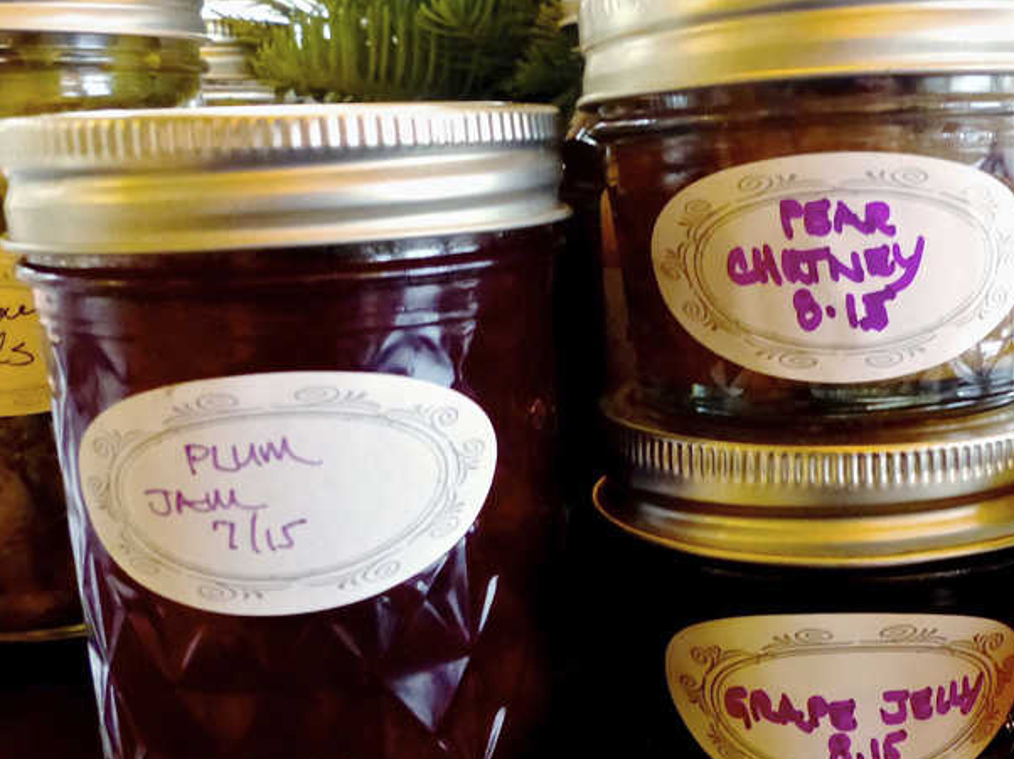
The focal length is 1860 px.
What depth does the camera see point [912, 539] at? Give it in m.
approximately 0.26 m

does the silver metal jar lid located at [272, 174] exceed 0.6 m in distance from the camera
no

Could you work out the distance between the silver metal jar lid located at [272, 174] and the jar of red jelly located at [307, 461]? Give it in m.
approximately 0.04 m

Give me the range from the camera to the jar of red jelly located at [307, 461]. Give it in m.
approximately 0.23 m

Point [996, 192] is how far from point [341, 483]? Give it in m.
approximately 0.10 m

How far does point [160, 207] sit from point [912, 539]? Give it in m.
approximately 0.11 m

